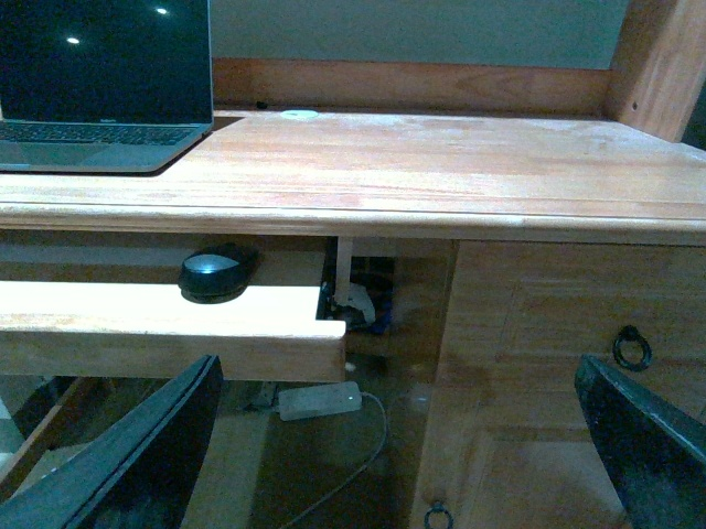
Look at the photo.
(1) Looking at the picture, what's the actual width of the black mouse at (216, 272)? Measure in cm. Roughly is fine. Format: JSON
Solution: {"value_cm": 5}
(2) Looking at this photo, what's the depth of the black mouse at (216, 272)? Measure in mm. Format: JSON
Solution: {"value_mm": 330}
